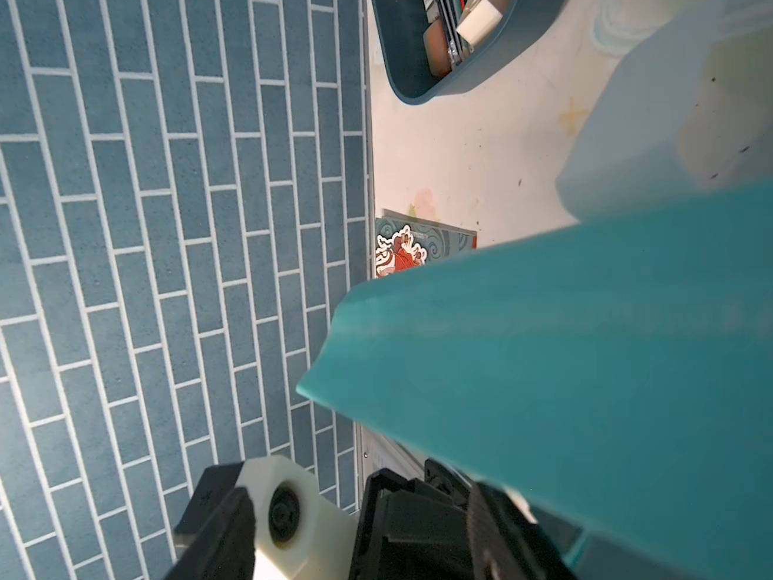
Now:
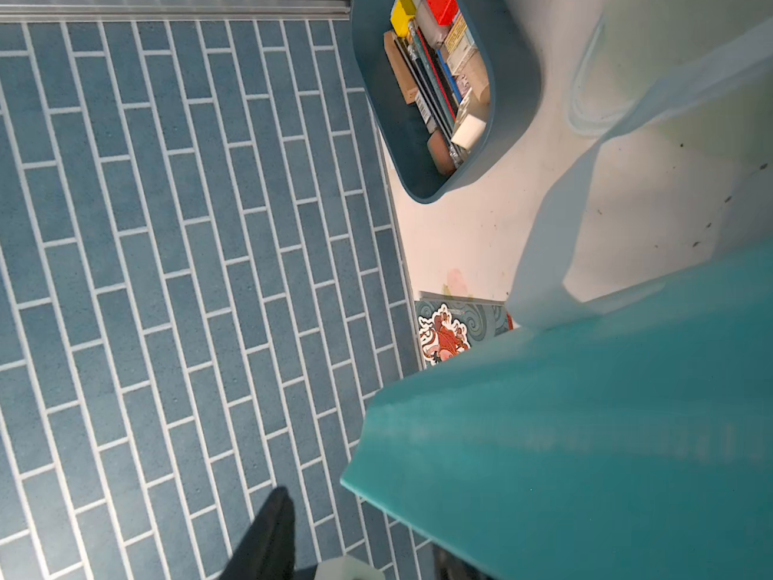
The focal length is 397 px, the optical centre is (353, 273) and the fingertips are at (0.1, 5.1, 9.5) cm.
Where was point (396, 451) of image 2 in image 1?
[365, 350]
